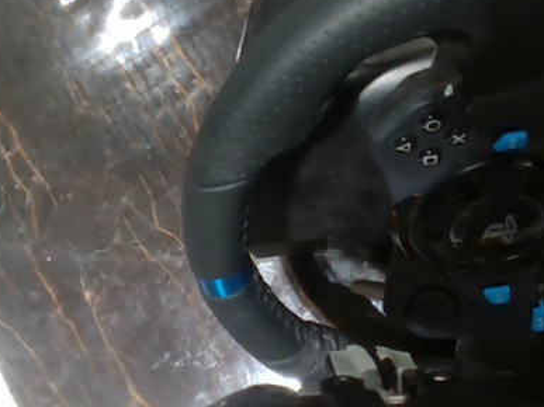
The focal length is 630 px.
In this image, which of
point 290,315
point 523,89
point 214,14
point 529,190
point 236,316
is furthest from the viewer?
point 214,14

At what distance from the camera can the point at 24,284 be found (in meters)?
0.489

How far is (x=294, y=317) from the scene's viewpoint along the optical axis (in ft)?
1.099

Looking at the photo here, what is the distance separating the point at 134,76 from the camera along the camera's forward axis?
491 mm

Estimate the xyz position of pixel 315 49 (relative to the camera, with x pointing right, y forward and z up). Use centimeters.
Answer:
(1.4, 20.7, 4.9)

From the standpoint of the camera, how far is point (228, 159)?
9.38 inches

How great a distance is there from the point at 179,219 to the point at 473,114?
278mm

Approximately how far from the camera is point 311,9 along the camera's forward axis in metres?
0.202

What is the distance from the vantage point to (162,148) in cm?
48.2

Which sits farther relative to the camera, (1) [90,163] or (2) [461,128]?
(1) [90,163]

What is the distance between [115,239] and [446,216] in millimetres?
282

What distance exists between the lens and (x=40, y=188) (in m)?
0.494

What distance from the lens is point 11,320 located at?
1.603ft

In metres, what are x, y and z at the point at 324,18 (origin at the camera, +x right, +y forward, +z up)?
(0.016, 0.201, 0.058)

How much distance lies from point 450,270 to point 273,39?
150mm

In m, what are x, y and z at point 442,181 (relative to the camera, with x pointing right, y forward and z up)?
(0.071, 0.268, 0.009)

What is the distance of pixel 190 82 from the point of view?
0.484 m

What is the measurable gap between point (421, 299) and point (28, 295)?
0.315 metres

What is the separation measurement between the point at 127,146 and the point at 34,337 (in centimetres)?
16.4

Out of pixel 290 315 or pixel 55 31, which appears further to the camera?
pixel 55 31

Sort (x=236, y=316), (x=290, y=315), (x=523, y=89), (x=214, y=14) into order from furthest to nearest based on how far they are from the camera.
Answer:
(x=214, y=14), (x=290, y=315), (x=236, y=316), (x=523, y=89)

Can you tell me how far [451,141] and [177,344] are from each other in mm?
288

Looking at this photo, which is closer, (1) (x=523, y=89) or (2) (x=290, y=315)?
(1) (x=523, y=89)
